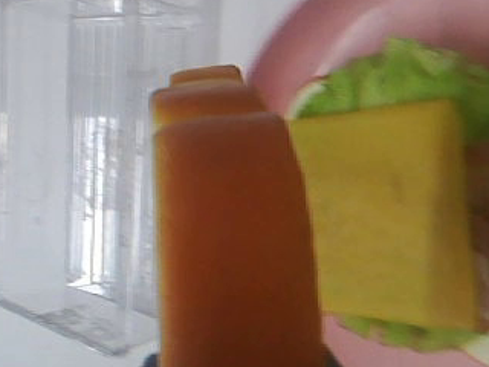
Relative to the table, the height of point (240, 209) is 222 millimeters.
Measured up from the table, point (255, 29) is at 0 millimeters.
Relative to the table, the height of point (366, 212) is 43 millimeters.
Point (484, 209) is 35 millimeters above the table.
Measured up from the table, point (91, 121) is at 0 millimeters.
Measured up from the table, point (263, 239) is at 220 millimeters.
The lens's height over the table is 283 millimeters.
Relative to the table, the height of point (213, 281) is 225 millimeters.
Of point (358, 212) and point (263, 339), point (358, 212) is lower.
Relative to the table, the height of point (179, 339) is 228 millimeters.
